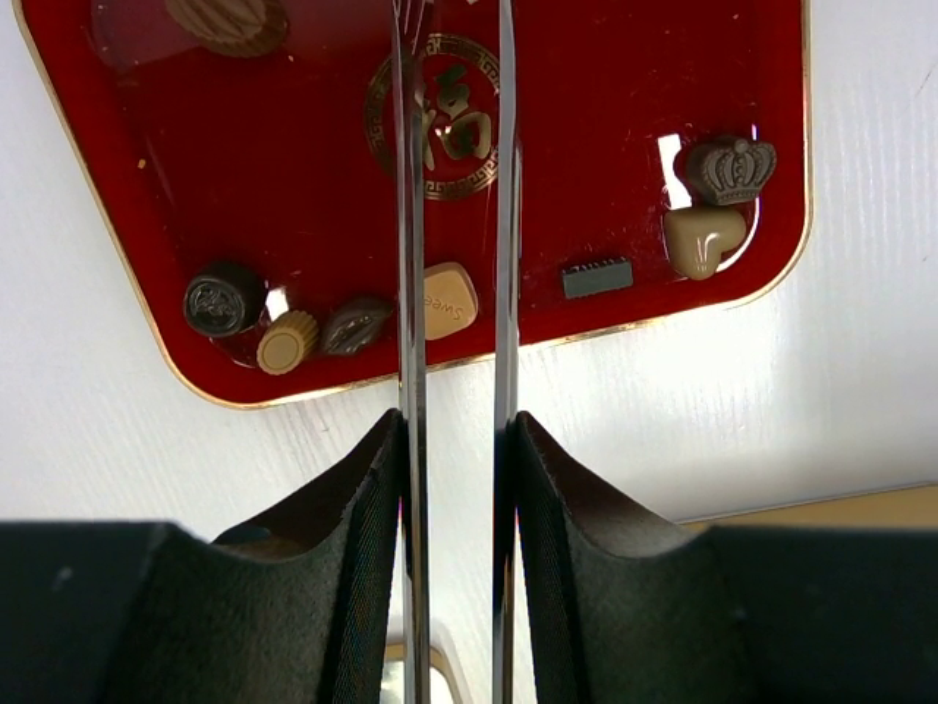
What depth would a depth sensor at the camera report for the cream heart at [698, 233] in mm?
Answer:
207 mm.
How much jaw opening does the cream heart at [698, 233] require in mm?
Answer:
The cream heart at [698, 233]: about 25 mm.
